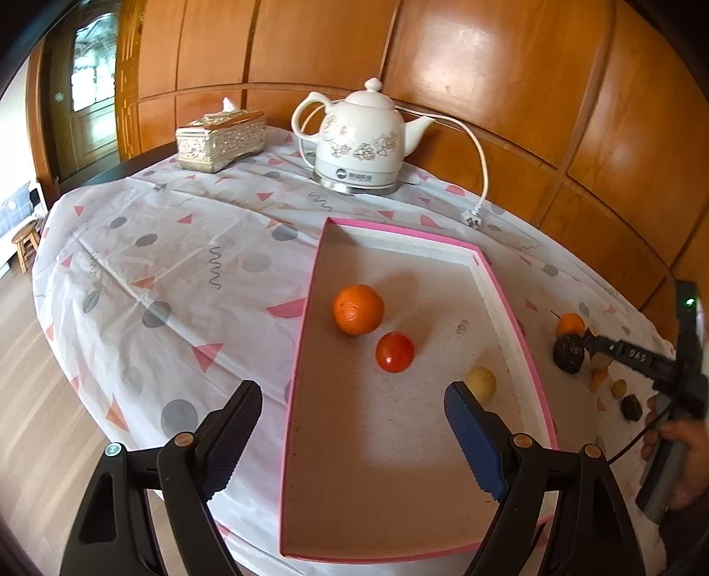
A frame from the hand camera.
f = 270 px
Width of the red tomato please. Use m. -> 0.03
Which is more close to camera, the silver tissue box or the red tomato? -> red tomato
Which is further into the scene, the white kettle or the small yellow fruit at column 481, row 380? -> white kettle
